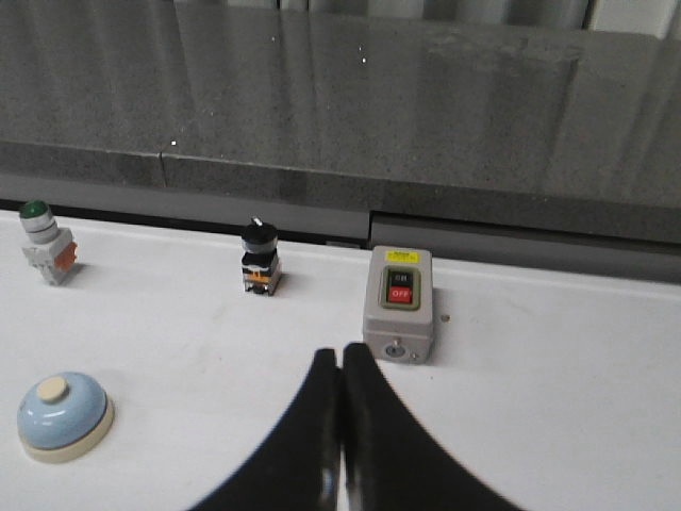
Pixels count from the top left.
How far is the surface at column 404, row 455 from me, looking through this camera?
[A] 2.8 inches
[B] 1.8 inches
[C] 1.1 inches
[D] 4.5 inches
A
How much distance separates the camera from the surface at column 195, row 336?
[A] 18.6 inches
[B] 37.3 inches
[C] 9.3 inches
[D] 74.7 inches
A
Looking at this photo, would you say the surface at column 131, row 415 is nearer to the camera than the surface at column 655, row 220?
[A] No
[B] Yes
B
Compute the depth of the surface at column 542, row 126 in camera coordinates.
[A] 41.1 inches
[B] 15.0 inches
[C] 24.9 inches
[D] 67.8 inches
C
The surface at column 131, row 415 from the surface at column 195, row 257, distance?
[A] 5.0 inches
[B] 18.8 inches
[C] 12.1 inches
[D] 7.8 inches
D
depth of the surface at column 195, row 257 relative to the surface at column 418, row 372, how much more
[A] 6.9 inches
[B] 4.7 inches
B
